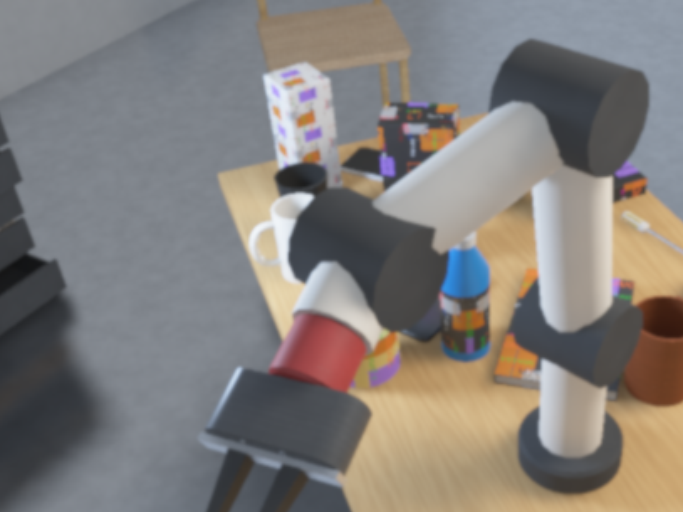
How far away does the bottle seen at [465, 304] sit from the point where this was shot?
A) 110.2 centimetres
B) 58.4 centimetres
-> A)
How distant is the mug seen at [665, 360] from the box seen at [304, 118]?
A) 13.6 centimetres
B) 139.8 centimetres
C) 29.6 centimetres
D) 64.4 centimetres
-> D)
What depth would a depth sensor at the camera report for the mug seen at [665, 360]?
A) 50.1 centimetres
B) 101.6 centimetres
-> B)
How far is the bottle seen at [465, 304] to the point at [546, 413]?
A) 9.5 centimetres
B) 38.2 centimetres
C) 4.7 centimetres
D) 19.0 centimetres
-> D)
